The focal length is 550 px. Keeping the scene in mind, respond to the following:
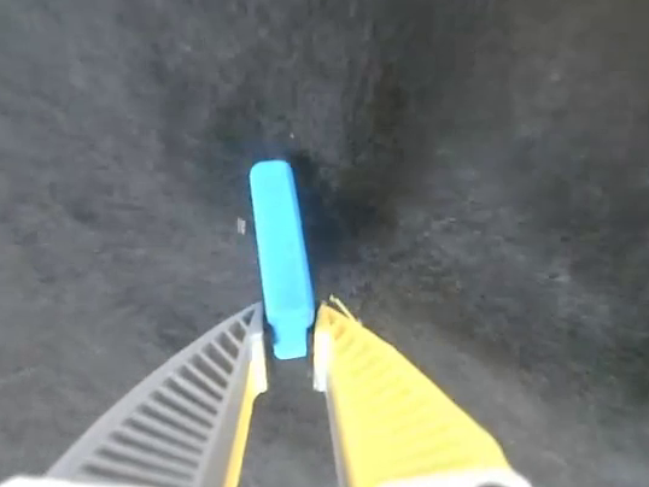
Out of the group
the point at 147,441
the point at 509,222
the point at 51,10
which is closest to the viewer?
the point at 147,441

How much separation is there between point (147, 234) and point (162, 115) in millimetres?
30

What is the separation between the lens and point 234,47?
113 mm

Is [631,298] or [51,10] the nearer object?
[51,10]

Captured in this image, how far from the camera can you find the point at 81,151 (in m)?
0.123

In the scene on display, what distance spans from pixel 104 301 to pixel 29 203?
0.100 feet

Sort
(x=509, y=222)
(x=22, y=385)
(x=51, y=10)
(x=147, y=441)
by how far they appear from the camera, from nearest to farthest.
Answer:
(x=147, y=441) → (x=51, y=10) → (x=509, y=222) → (x=22, y=385)

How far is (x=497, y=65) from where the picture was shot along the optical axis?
4.52 inches

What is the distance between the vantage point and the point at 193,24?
111 mm

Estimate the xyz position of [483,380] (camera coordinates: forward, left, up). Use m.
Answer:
(0.151, -0.043, -0.037)

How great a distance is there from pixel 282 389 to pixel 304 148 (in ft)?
0.227

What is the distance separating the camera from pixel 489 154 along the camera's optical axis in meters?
0.124

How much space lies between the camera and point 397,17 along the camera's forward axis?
0.363 feet

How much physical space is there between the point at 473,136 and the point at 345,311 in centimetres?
5.3

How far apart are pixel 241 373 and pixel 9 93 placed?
79 mm

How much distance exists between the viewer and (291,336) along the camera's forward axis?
121 mm

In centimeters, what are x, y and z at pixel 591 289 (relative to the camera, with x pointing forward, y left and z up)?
(13.9, -6.6, -1.1)

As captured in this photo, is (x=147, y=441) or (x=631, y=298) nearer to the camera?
(x=147, y=441)

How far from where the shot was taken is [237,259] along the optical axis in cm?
13.5

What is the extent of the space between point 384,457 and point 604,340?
89mm

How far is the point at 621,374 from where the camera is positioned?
15.0 centimetres

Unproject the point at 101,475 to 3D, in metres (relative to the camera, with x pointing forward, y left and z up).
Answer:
(0.077, 0.031, -0.033)

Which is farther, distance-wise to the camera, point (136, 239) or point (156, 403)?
point (136, 239)
